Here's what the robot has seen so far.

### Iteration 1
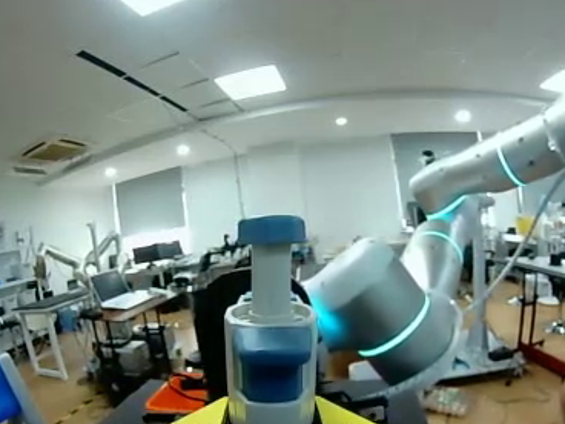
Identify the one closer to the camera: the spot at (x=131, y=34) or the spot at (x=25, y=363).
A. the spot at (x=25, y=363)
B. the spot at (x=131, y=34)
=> B

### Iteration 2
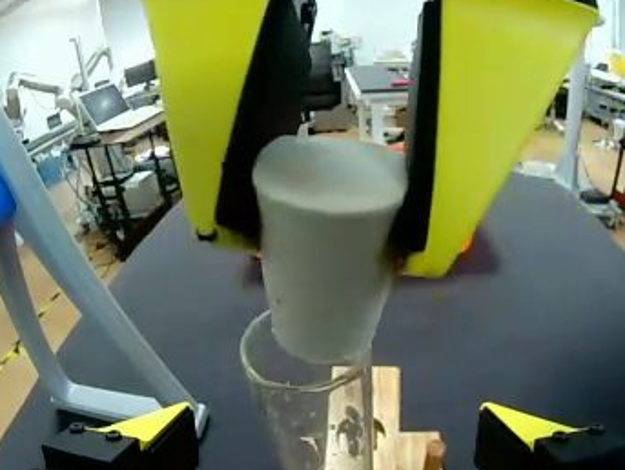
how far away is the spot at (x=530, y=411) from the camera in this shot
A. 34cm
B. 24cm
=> B
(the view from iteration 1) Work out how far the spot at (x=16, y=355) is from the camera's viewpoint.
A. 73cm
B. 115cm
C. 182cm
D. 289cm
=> D
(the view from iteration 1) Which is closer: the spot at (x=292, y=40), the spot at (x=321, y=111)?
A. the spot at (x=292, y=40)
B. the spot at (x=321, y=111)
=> A
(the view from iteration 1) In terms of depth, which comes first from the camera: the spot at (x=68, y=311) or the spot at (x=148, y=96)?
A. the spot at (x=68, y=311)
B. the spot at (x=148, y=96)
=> B
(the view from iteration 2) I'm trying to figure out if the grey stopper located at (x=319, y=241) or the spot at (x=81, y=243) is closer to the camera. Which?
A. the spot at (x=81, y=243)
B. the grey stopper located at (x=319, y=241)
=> B
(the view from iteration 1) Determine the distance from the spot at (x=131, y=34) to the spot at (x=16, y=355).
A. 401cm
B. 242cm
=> A
